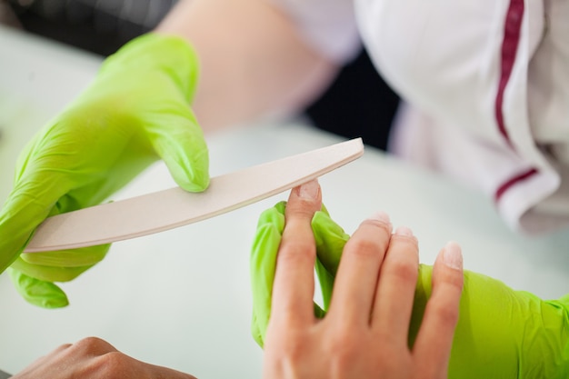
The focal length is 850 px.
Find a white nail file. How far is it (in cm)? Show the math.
Position in the image: (188, 204)
Edges: (24, 250), (363, 152)
Span in pixels = √((363 - 24)² + (250 - 152)²) = 353 px
Actual span ≈ 16.5 cm
Distance = focal length × actual span / span in pixels = 850 × 16.5 / 353 = 39.7 cm
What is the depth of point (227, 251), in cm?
48.7
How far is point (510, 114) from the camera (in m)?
0.446
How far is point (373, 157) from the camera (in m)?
0.551
